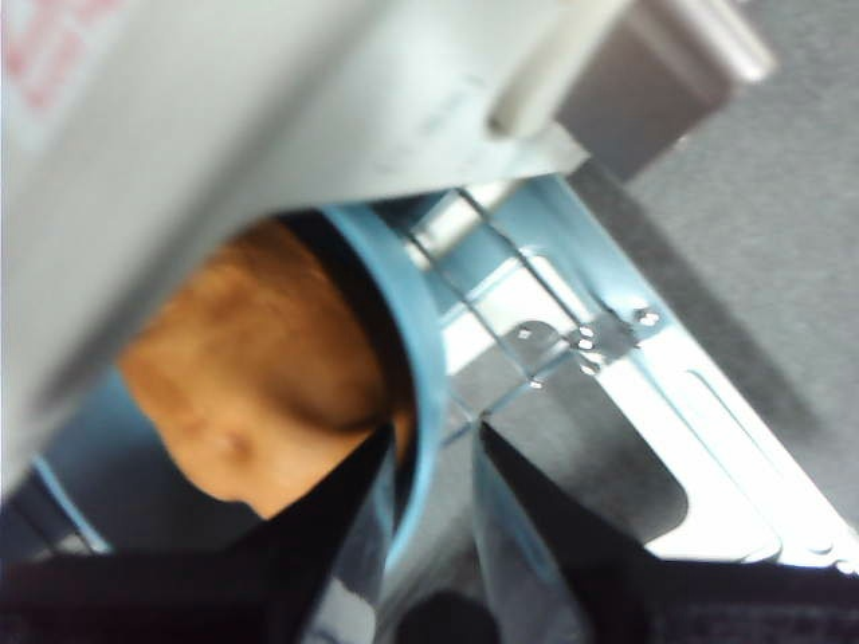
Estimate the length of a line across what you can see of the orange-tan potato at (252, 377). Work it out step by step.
Physical span ~ 5.3 cm
Opposite edges: (163, 439), (349, 311)
Apparent span = sqrt((349 - 163)**2 + (439 - 311)**2) = 226 px
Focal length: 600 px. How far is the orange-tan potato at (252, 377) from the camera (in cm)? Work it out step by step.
Distance = focal length * physical span / apparent span = 600 * 5.3 / 226 = 14.1 cm
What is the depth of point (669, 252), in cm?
23.3
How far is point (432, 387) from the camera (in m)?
0.132
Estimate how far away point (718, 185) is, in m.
0.222
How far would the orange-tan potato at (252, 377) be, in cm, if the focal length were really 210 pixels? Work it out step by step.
Distance = focal length * physical span / apparent span = 210 * 5.3 / 226 = 4.9 cm
